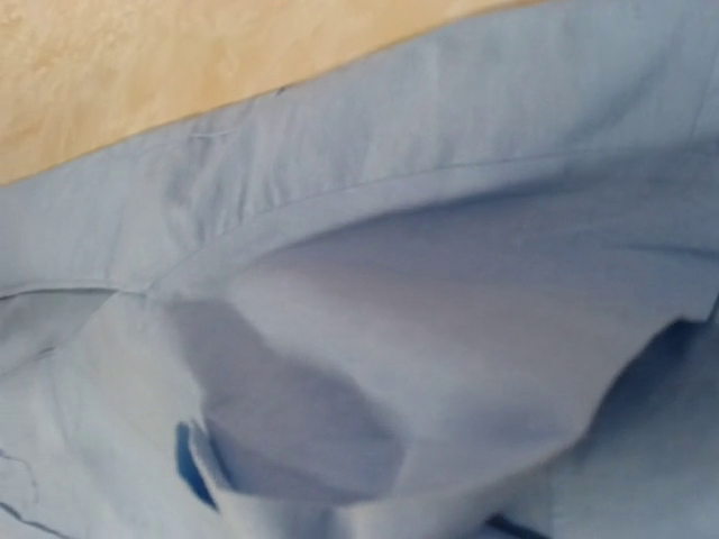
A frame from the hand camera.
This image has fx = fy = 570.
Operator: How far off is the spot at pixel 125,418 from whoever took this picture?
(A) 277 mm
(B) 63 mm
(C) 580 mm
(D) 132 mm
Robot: (A)
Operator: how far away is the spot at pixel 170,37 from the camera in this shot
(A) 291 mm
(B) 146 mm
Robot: (A)
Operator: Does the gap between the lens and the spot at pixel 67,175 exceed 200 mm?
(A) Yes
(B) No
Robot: (A)
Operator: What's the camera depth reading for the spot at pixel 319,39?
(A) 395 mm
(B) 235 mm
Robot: (B)
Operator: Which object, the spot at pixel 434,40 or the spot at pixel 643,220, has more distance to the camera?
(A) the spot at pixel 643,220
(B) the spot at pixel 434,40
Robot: (B)
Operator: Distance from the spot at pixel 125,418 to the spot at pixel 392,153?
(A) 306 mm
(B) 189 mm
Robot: (B)
